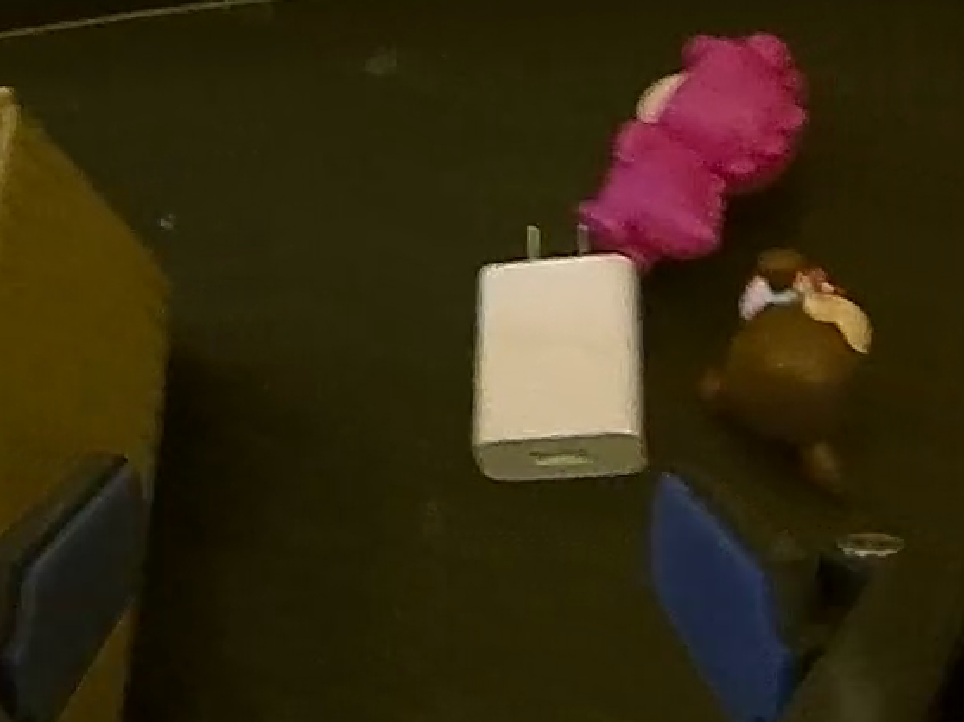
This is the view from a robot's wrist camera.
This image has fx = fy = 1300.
If this photo were rotated 90 degrees counterclockwise, would the brown figurine end up above or below the white charger?
above
Suppose someone pokes the brown figurine so it slides right in the picture; does it go toward the centre or away from the centre of the frame?
away from the centre
